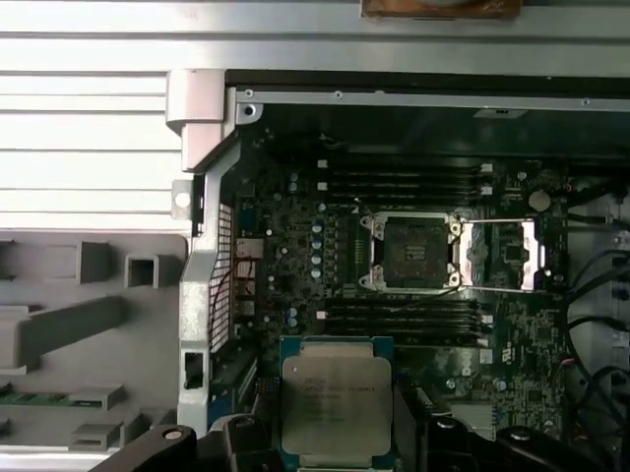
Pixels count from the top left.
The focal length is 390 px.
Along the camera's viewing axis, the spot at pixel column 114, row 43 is 15.5 inches out.
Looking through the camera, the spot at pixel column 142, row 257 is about 13.5 inches away.
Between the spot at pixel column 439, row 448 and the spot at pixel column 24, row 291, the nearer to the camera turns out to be the spot at pixel column 439, row 448.
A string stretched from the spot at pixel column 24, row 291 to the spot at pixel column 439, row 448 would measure 16.6 inches.
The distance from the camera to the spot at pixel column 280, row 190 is 14.4 inches.
